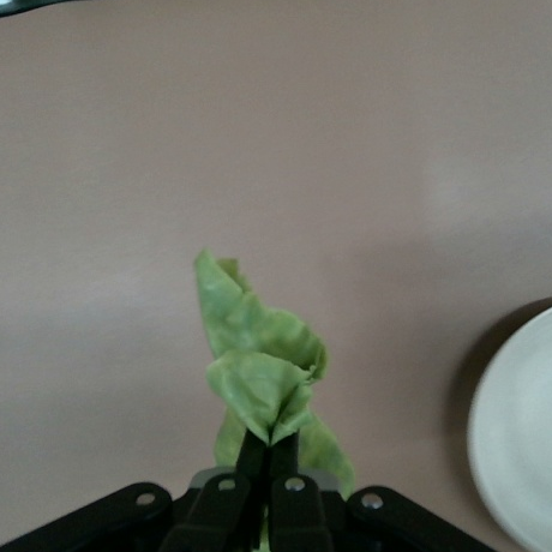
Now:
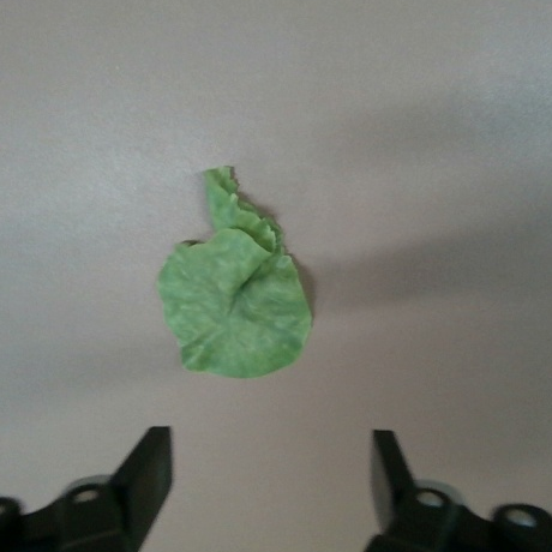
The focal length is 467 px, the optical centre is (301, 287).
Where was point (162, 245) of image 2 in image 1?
[54, 376]
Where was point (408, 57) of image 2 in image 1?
[262, 231]
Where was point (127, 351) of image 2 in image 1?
[15, 472]
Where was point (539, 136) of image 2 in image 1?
[376, 297]
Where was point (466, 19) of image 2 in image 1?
[308, 204]
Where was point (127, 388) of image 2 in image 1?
[11, 508]
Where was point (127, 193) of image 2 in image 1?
[29, 331]
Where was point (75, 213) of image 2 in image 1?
out of view
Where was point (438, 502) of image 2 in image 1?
on the gripper
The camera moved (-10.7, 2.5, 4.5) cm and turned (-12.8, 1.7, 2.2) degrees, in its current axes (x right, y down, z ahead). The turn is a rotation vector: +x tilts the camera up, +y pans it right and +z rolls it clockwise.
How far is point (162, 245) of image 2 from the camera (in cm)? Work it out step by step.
Match in image 1: (54, 376)
Lens distortion: small
Corrected for the turn = (54, 376) rotated by (12.8, -1.7, -2.2) degrees = (43, 281)
Disparity in x = 43 − 162 = -119 px
Pixels from centre = 43 − 301 = -258 px
Depth = (focal length × move right − pixels from centre × move ahead) / disparity = (467 × (-10.7) − (-258) × 4.5) / (-119) = (-4996.9 − (-1161)) / (-119) = -3835.9 / (-119) = 32.2 cm
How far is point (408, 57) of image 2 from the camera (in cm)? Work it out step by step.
Match in image 1: (262, 231)
Lens distortion: small
Corrected for the turn = (262, 231) rotated by (12.8, -1.7, -2.2) degrees = (241, 122)
Disparity in x = 241 − 408 = -167 px
Pixels from centre = 241 − 301 = -60 px
Depth = (focal length × move right − pixels from centre × move ahead) / disparity = (467 × (-10.7) − (-60) × 4.5) / (-167) = (-4996.9 − (-270)) / (-167) = -4726.9 / (-167) = 28.3 cm
